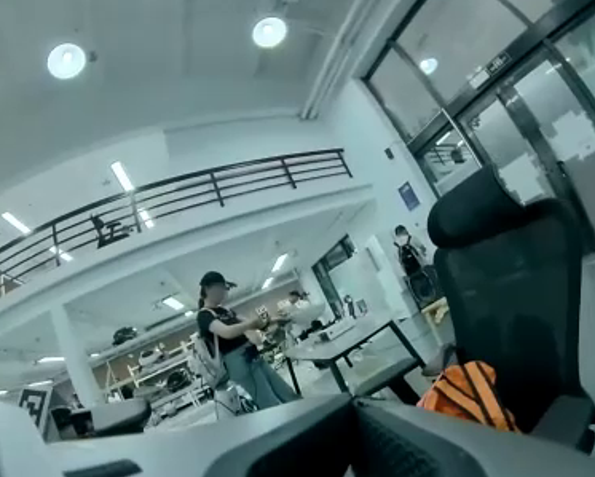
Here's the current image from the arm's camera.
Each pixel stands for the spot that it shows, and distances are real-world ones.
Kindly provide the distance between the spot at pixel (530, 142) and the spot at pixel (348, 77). 11.1 ft.
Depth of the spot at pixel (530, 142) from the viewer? 6.9 ft.
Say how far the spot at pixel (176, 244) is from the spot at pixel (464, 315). 11.4 ft.
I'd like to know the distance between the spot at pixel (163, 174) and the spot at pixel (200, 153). 2.3 ft.
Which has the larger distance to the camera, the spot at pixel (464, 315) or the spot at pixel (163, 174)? The spot at pixel (163, 174).
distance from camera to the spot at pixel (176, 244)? 10.9 ft.
